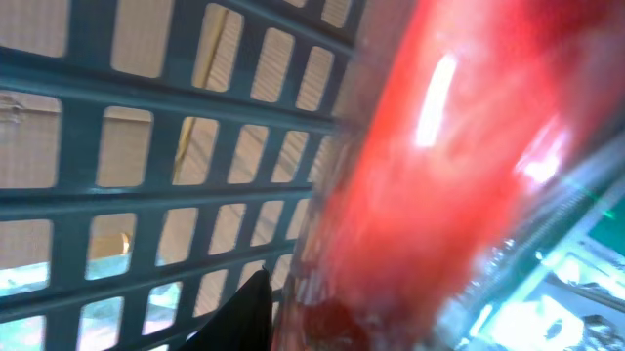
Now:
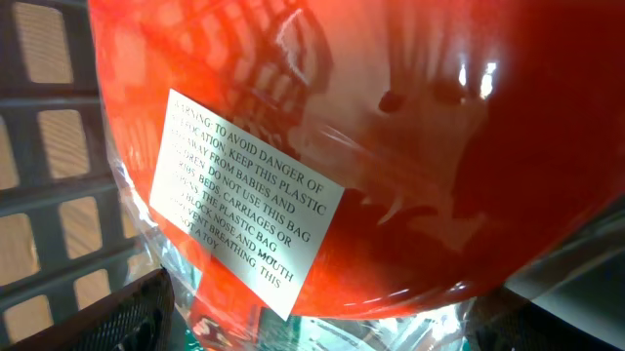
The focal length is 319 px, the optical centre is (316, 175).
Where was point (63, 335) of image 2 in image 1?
on the gripper
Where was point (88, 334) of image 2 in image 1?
on the gripper
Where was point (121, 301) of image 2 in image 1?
on the gripper
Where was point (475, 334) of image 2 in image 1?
on the gripper
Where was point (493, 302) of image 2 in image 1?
on the gripper
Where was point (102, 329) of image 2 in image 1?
on the gripper
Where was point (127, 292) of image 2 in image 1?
on the gripper
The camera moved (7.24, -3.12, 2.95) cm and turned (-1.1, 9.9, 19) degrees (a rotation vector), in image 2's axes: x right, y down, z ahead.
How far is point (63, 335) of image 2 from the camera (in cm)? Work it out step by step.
In image 1: it moves with the camera, so can't triangulate
Depth ≈ 5.8 cm
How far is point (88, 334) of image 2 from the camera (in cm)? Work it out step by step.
In image 1: it moves with the camera, so can't triangulate
Depth ≈ 6.1 cm
